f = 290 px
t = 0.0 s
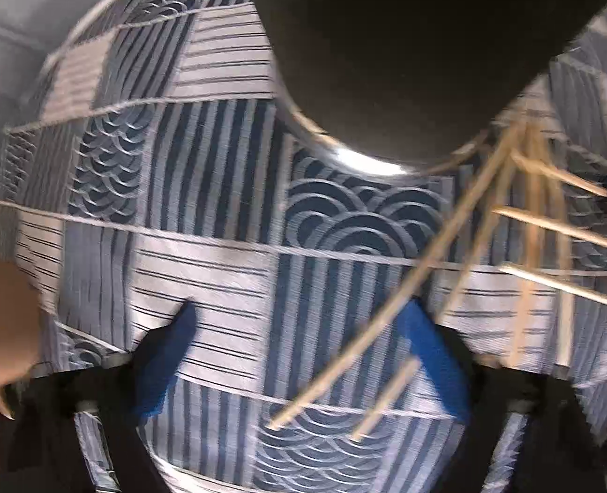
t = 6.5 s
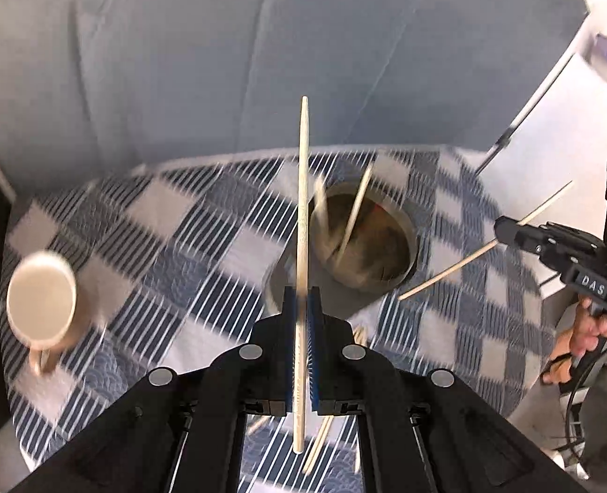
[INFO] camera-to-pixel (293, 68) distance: 318 millimetres
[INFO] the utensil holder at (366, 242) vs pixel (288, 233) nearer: The utensil holder at (366, 242)
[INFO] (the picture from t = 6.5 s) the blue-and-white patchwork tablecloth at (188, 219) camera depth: 366 millimetres
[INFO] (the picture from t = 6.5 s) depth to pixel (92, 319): 263 millimetres
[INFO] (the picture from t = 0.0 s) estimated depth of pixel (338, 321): 133 millimetres
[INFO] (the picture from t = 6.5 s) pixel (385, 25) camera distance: 287 millimetres
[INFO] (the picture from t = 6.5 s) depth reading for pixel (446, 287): 450 millimetres
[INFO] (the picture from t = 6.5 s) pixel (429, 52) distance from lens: 349 millimetres
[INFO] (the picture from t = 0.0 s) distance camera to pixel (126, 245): 145 millimetres
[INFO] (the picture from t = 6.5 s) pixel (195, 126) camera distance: 346 millimetres
